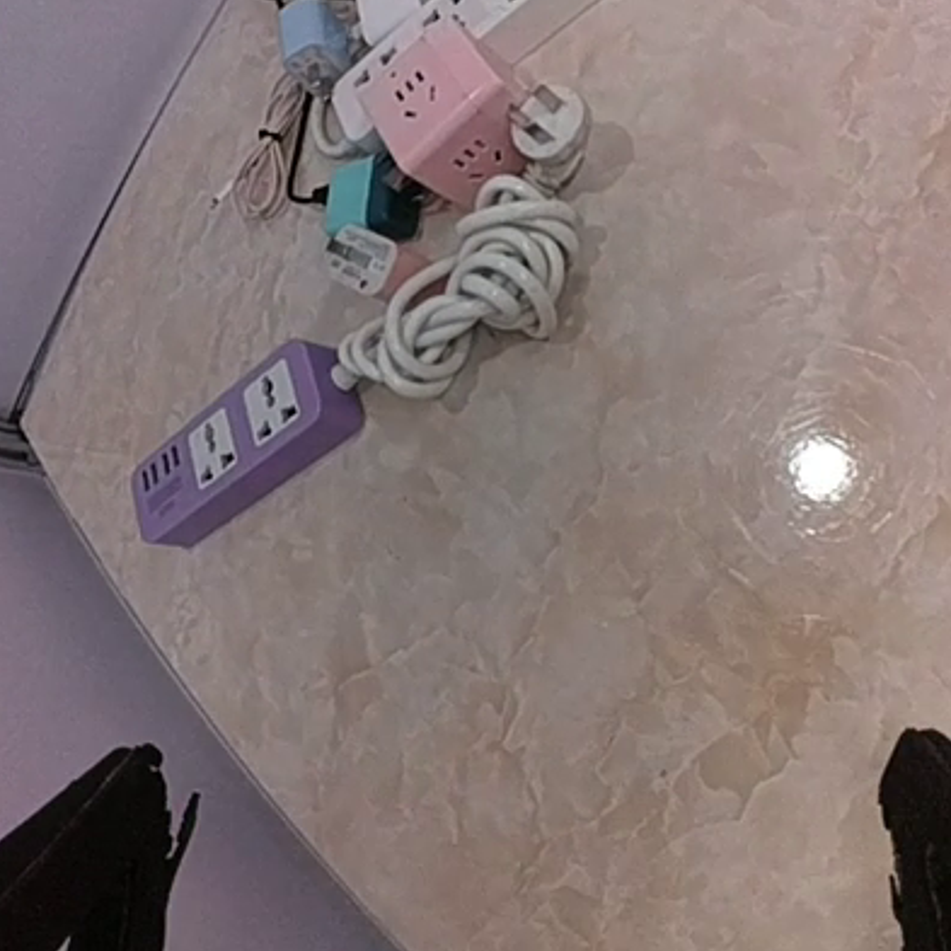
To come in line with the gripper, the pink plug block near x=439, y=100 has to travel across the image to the right.
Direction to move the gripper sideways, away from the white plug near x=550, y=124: left.
